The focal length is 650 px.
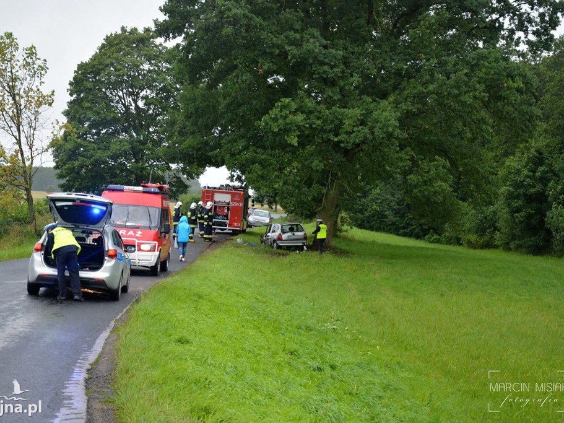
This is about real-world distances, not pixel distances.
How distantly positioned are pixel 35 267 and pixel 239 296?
4.66m

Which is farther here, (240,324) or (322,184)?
(322,184)

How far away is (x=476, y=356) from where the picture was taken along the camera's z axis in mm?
13452

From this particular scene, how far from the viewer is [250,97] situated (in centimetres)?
2962

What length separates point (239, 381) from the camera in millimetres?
7895

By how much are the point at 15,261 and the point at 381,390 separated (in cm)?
1481

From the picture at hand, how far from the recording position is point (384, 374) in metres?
11.1

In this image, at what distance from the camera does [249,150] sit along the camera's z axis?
28.5m

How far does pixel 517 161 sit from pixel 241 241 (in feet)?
76.4

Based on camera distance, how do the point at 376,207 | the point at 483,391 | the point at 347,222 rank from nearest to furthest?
the point at 483,391 → the point at 347,222 → the point at 376,207

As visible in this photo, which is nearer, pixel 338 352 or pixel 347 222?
pixel 338 352

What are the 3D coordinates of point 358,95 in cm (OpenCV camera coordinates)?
(335, -505, 2828)

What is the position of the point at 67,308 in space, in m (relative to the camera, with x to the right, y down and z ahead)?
(-3.90, 1.76, 11.69)

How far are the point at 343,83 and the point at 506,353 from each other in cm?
1613

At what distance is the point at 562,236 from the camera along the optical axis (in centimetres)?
4096

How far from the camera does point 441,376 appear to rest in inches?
467

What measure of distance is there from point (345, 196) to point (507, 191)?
697 inches

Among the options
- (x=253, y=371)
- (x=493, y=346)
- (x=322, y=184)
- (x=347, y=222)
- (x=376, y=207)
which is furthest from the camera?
(x=376, y=207)

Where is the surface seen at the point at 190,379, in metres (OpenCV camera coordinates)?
(-1.02, 1.87, 7.19)

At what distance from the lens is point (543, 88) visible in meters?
51.7

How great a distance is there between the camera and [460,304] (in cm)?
1992

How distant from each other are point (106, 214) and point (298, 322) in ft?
15.2

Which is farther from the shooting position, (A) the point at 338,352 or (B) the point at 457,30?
(B) the point at 457,30
